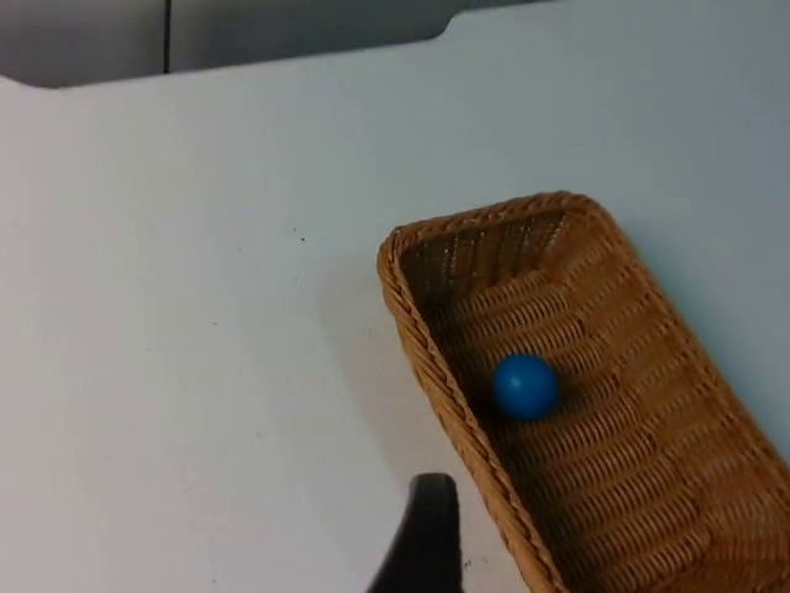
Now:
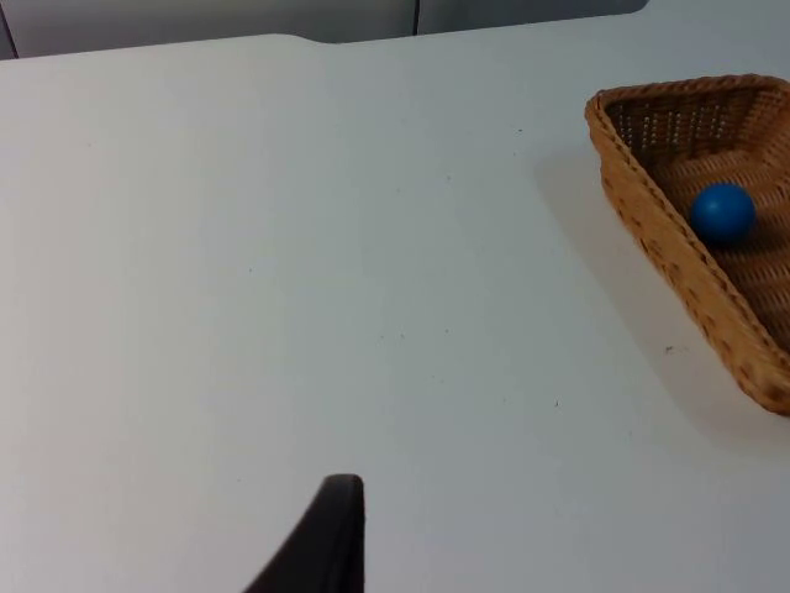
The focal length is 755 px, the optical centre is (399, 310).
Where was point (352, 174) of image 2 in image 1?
[80, 329]
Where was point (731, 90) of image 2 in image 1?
[537, 215]
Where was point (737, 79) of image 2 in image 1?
[545, 201]
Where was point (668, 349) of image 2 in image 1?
[466, 564]
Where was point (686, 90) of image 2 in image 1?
[491, 221]
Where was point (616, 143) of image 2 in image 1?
[412, 317]
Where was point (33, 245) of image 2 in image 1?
out of view
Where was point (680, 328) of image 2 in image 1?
[479, 530]
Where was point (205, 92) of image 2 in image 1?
out of view
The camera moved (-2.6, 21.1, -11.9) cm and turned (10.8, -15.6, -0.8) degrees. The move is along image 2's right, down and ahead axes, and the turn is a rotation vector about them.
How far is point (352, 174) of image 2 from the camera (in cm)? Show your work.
In image 1: (80, 329)
Lens distortion: small
With the camera's turn undone = (80, 329) rotated by (-10.8, 15.6, 0.8) degrees = (297, 465)
Parallax in y = 465 - 174 = 291 px
Pixels from centre = 465 - 310 = 155 px
Depth = (focal length * move down - pixels from centre * move ahead) / parallax = (755 * 21.1 - 155 * (-11.9)) / 291 = (15930.5 - (-1844.5)) / 291 = 17775 / 291 = 61.1 cm
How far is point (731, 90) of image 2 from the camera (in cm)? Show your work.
In image 1: (537, 215)
Lens distortion: small
With the camera's turn undone = (537, 215) rotated by (-10.8, 15.6, 0.8) degrees = (766, 360)
Parallax in y = 360 - 90 = 270 px
Pixels from centre = 360 - 310 = 50 px
Depth = (focal length * move down - pixels from centre * move ahead) / parallax = (755 * 21.1 - 50 * (-11.9)) / 270 = (15930.5 - (-595)) / 270 = 16525.5 / 270 = 61.2 cm
